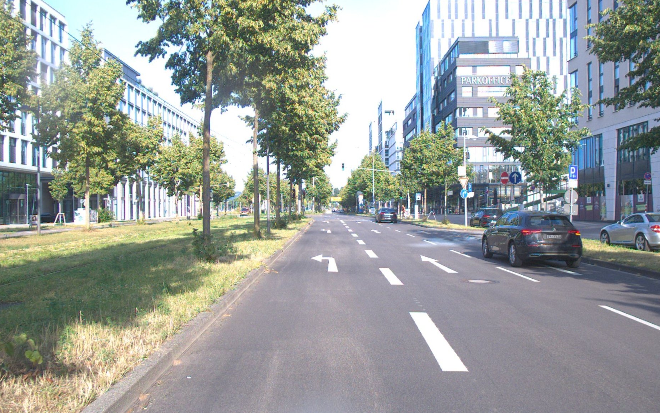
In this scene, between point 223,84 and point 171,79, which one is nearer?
point 223,84

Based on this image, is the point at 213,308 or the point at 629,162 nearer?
the point at 213,308

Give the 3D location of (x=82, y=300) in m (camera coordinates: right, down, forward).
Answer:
(-3.44, 1.25, 8.08)

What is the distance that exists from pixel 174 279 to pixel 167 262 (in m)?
3.52

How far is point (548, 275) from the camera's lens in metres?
13.2

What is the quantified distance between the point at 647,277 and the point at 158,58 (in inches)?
497

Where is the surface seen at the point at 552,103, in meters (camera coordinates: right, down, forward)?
(9.25, -4.09, 23.84)

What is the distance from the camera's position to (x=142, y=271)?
1215 cm

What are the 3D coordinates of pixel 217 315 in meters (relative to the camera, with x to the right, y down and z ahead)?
(-1.51, 1.40, 7.78)

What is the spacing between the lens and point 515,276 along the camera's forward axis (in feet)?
42.4

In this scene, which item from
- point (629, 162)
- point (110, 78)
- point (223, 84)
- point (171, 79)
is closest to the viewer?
point (223, 84)

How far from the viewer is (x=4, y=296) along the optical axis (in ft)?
32.2

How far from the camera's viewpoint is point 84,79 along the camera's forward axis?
113 feet

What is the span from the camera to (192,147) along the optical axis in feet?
202

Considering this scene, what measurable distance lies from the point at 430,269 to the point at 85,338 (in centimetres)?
1004

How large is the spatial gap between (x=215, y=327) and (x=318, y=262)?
856 cm

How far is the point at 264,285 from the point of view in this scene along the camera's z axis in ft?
36.3

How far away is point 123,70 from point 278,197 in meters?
11.7

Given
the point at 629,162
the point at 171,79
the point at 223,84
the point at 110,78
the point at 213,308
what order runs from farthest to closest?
the point at 629,162
the point at 110,78
the point at 171,79
the point at 223,84
the point at 213,308

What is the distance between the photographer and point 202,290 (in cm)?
916

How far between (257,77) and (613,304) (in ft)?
30.3

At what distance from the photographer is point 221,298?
865 cm

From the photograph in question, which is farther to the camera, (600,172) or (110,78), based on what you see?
(600,172)
